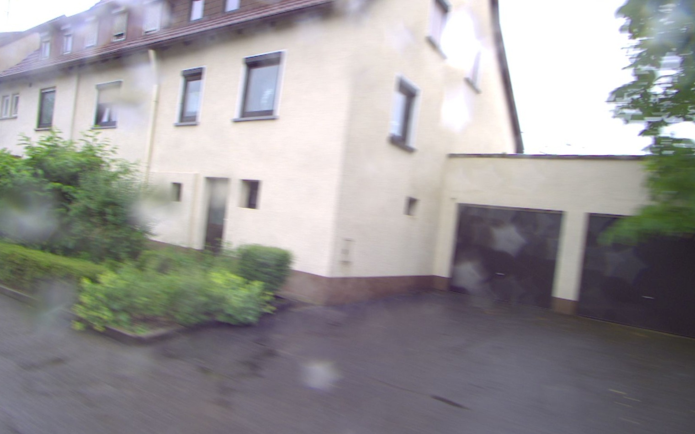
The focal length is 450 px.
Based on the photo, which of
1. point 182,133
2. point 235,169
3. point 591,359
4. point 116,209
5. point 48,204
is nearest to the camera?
point 591,359

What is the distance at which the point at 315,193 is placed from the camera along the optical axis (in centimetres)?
808

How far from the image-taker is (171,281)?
5486 millimetres

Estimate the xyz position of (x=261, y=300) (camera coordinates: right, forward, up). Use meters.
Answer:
(-1.27, 6.54, -1.18)

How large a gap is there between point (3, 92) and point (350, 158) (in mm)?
16760

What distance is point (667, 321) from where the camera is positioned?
30.1ft

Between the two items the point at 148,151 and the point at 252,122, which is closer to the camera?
the point at 252,122

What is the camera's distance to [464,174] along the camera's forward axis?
11.5 m

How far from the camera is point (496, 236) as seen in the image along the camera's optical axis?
11.1 metres

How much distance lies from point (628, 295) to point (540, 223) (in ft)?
7.30

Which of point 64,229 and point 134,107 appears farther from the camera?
point 134,107

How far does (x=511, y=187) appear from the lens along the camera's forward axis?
1086 cm

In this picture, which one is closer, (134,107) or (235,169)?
(235,169)

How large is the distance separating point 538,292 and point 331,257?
5.41 m

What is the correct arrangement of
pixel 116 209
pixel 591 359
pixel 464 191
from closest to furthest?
pixel 591 359 < pixel 116 209 < pixel 464 191

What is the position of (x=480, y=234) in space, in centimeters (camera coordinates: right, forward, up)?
(329, 1134, -42)

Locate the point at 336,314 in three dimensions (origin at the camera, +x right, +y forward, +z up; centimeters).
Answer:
(-19, 747, -157)

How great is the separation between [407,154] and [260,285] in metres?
4.86

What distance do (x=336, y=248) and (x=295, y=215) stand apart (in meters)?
1.06

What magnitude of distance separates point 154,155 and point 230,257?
4.90m

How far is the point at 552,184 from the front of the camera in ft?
34.0

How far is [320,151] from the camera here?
26.7 feet

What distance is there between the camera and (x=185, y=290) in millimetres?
5071
